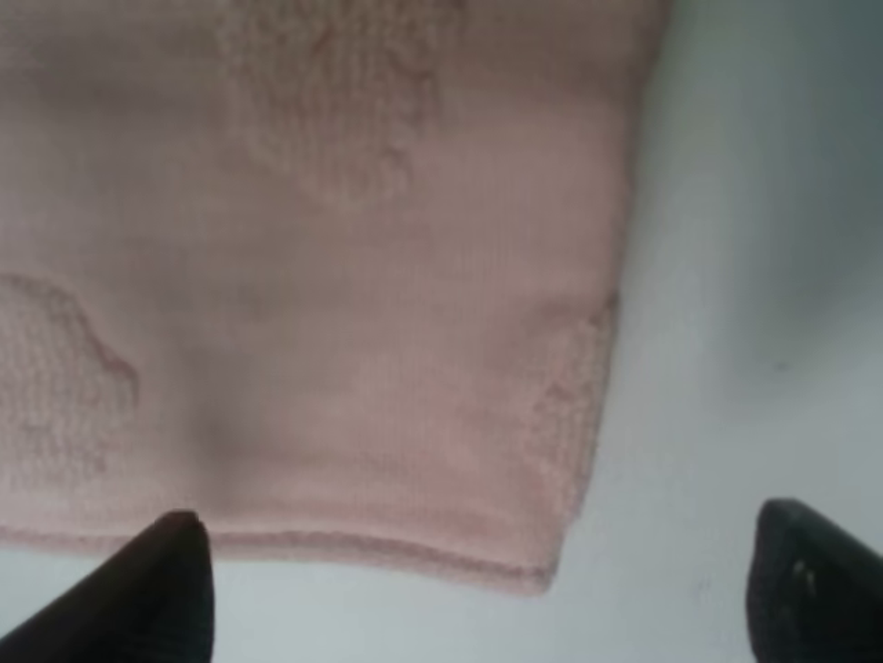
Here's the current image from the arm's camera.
- Fingers up or down in cam image for the pink towel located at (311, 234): up
- the pink towel left/right of gripper: left
- TCP to the pink towel along tool axis: 2.2 centimetres
